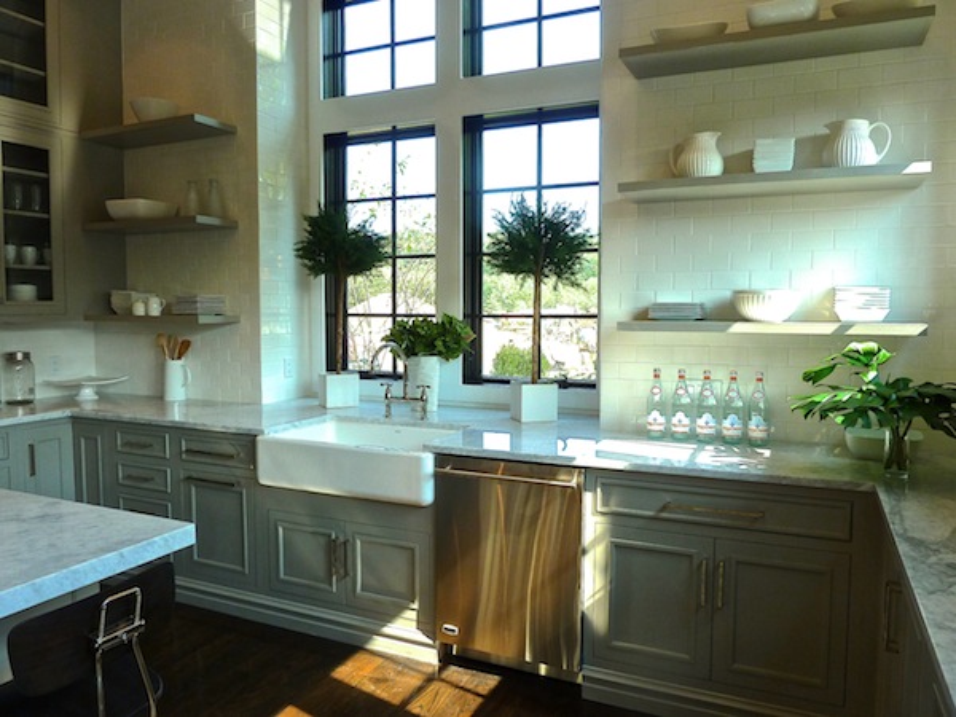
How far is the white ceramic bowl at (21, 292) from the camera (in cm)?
393.9
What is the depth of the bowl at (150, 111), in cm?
401.2
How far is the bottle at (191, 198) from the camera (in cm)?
399.1
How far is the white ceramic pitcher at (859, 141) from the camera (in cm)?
249.4
